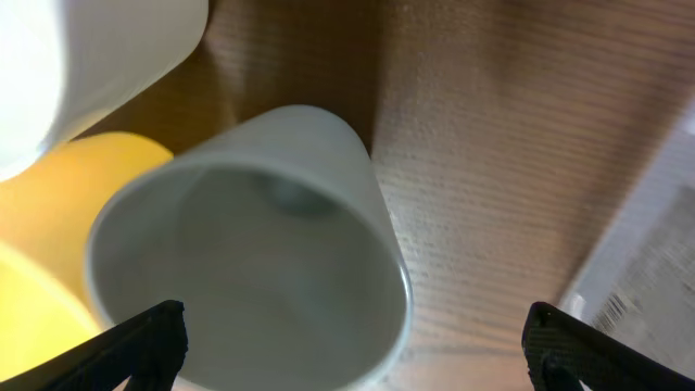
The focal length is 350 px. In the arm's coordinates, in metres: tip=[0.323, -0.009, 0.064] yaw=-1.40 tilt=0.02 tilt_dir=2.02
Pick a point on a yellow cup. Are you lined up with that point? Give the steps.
Yellow cup: at (54, 197)
Where the gripper would land: (352, 197)
Offset right in the picture ≈ -0.087 m
Offset up in the picture ≈ 0.026 m
Picture right, in the arm's axes = (cos(yaw), sin(yaw)) = (cos(-1.40), sin(-1.40)) = (0.170, -0.985)
Picture up, in the arm's axes = (-sin(yaw), cos(yaw)) = (0.985, 0.170)
Move = offset right × picture right + offset up × picture up = -0.087 × (0.170, -0.985) + 0.026 × (0.985, 0.170) = (0.011, 0.090) m
New position = tip + move = (0.323, -0.009) + (0.011, 0.090) = (0.334, 0.081) m
Distance to move = √(0.011² + 0.090²) = 0.091 m
Lined up (within 0.02 m)? 0.091 ≥ 0.02, so no
